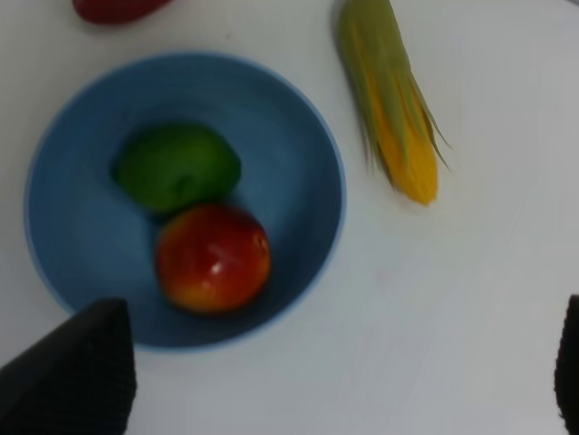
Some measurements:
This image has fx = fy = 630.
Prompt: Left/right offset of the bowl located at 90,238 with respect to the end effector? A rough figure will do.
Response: Just about 16 cm to the left.

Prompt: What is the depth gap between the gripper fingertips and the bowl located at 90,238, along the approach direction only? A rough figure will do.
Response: 30 cm in the pointing direction.

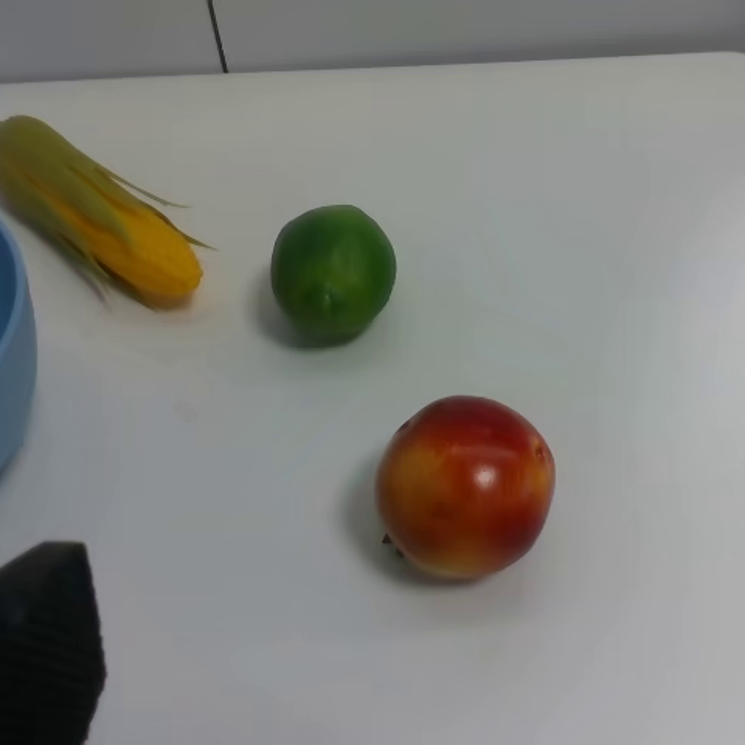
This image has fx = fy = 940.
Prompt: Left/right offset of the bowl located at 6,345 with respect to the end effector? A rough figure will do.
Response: Just about 19 cm to the left.

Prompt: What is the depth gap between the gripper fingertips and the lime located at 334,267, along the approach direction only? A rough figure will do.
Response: 36 cm in the pointing direction.

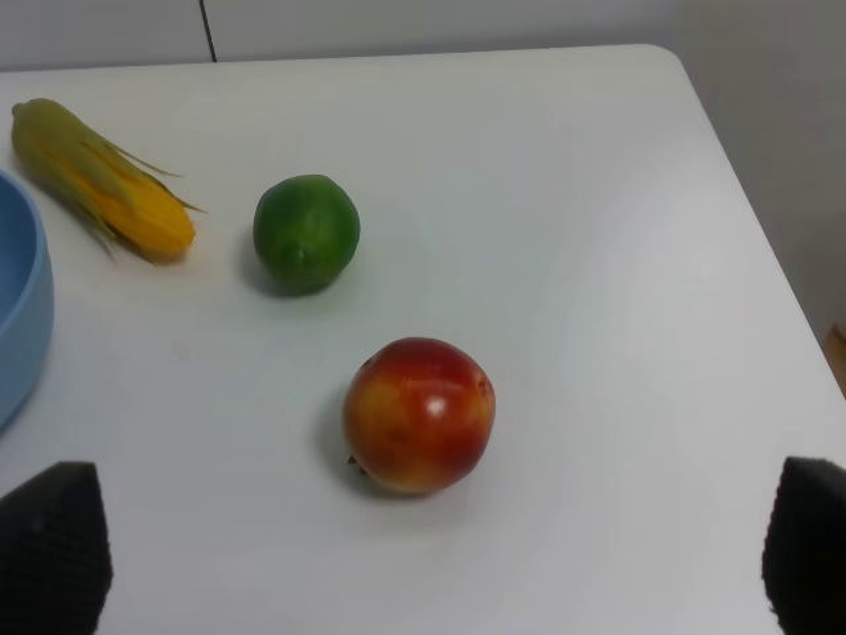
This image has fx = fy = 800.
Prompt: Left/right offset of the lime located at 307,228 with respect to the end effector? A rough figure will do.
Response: Just about 6 cm to the left.

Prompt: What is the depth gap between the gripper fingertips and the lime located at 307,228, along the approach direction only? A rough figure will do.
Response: 36 cm in the pointing direction.

